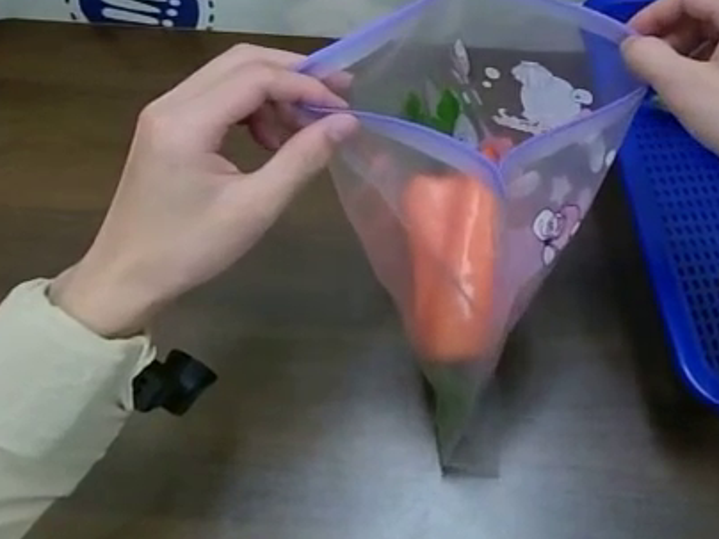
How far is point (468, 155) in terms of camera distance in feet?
1.073

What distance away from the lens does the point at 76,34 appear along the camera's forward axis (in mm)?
760

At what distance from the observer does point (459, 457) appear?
0.520m

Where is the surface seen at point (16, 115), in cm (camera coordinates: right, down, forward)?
(-27.2, -13.8, 69.6)

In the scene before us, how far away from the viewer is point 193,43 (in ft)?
2.471

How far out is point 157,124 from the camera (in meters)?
0.332

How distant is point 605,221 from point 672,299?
15.9 cm

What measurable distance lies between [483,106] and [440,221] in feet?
0.258

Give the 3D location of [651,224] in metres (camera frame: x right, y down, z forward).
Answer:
(0.169, -0.027, 0.470)

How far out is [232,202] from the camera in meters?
0.337

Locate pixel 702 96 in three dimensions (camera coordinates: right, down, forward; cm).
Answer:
(13.7, -7.5, 31.4)

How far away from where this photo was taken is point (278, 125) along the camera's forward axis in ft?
1.281

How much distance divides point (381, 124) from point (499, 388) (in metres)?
0.262

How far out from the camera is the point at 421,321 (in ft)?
1.543

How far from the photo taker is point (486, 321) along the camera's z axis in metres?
0.464
